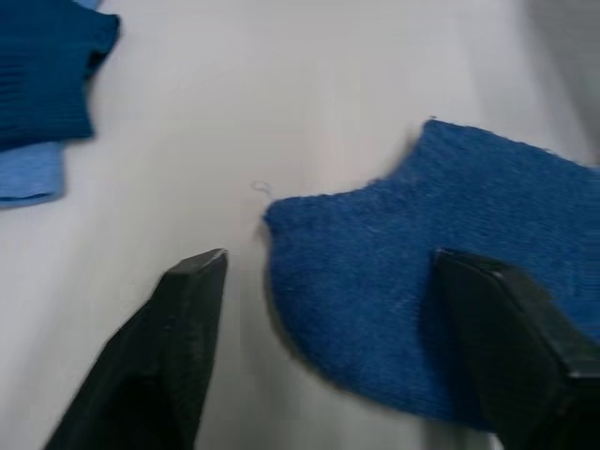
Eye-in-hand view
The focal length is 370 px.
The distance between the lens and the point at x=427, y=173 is eleven centimetres.
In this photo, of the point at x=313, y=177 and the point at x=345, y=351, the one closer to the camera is the point at x=345, y=351.
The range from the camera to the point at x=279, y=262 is ten centimetres.
